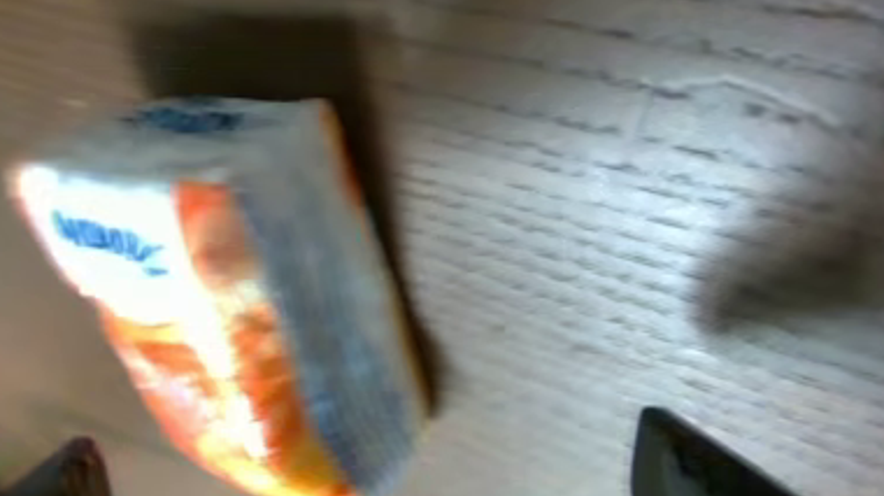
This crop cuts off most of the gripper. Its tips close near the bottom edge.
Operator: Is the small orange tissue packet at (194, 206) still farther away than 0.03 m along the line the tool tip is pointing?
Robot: Nope
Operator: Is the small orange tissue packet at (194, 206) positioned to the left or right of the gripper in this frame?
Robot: Left
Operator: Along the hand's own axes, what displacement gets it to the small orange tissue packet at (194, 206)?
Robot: 0.020 m to the left, 0.032 m up, 0.016 m forward
